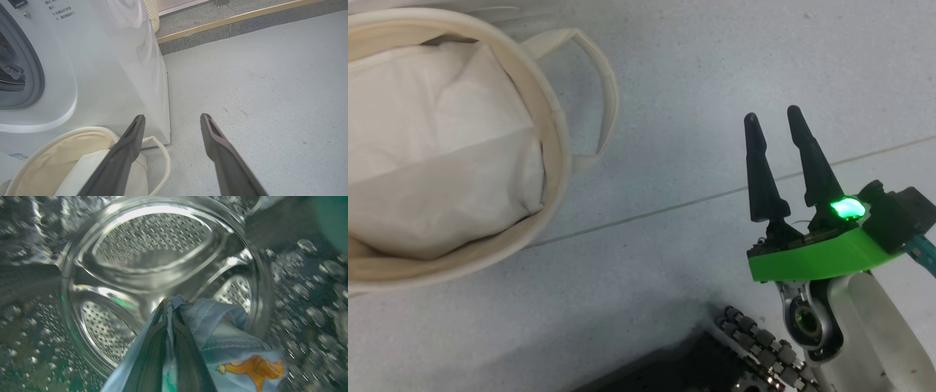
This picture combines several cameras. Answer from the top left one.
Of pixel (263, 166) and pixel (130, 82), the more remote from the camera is pixel (263, 166).
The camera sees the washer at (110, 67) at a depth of 9.7 inches.
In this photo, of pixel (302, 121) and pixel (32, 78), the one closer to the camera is pixel (32, 78).
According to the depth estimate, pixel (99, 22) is 7.8 inches from the camera.
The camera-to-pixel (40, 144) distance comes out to 16.8 inches.
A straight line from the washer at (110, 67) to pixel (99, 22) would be 2.9 inches long.
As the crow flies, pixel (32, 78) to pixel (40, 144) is 11.0 inches.
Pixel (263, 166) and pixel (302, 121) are 8.3 inches apart.
